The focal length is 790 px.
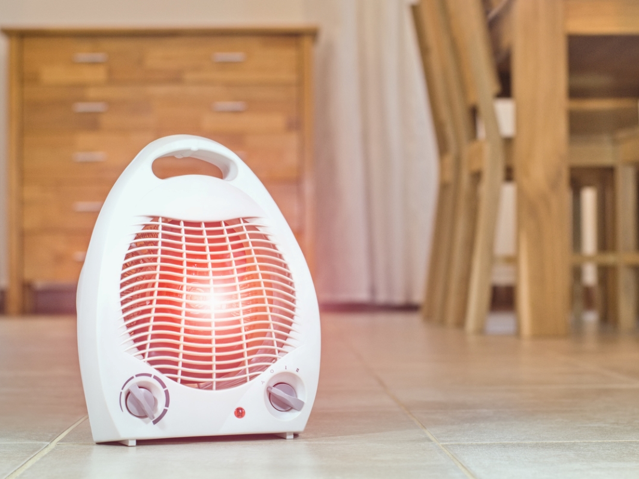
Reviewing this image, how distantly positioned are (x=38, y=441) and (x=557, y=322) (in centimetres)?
133

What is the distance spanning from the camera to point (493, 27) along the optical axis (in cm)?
210

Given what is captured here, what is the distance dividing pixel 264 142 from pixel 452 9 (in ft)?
3.18

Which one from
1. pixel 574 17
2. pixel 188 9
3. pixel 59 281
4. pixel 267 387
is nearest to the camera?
pixel 267 387

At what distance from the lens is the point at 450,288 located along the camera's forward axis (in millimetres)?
2290

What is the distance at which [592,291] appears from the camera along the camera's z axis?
3.34 meters

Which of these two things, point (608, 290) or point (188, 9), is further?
point (188, 9)

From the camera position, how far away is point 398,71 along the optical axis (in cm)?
326

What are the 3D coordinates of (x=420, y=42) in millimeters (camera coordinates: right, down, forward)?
(324, -631, 2527)

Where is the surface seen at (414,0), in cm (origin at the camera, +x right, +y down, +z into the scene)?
(39, -99, 327)

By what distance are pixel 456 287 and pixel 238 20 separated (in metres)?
1.83

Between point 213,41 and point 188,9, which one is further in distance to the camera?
point 188,9

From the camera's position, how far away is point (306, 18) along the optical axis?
3.40 metres

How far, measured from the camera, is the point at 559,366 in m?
1.33

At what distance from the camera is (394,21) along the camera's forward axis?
3266mm

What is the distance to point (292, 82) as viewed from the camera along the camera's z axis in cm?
288

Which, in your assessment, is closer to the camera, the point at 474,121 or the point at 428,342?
the point at 428,342

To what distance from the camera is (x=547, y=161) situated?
1.84 metres

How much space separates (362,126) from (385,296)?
0.70 metres

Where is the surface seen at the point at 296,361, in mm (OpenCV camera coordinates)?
(-22, 113, 734)

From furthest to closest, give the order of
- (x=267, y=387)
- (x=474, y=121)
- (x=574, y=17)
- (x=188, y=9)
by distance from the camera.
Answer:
1. (x=188, y=9)
2. (x=474, y=121)
3. (x=574, y=17)
4. (x=267, y=387)

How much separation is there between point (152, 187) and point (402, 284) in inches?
100

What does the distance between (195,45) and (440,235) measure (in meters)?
1.15
